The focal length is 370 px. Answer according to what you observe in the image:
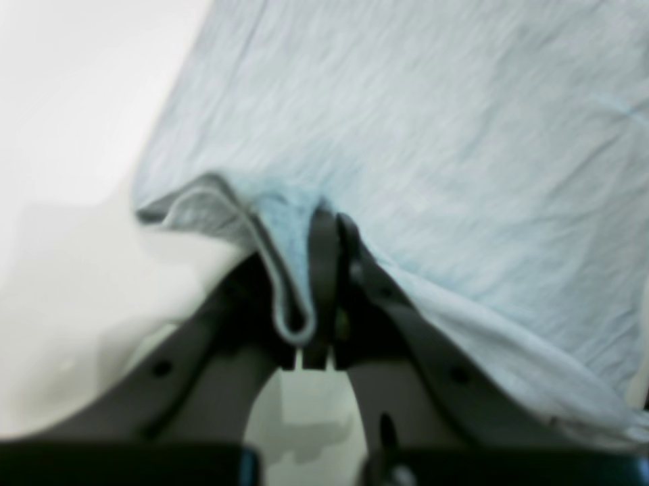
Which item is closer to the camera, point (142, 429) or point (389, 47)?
point (142, 429)

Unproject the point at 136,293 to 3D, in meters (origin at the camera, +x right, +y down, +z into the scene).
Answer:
(-0.071, 0.019, 0.138)

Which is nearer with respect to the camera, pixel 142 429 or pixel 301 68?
pixel 142 429

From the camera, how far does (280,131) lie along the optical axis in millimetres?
141

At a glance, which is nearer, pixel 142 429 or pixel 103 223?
pixel 142 429

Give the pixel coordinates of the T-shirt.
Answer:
(455, 155)

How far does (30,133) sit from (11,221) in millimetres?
28

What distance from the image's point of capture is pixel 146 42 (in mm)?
125

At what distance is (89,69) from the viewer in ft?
0.387

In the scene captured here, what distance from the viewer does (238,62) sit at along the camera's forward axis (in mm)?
139

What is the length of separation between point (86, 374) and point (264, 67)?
0.438 feet

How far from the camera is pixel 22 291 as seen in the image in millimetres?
119

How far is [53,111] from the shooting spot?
0.115m

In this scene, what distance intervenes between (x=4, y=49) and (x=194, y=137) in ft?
0.188

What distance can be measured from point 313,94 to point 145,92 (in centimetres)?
6.1

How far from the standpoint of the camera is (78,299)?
12.8cm

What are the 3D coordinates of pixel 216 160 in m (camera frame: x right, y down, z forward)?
(-0.039, -0.030, 0.132)

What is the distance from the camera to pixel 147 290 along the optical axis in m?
0.140
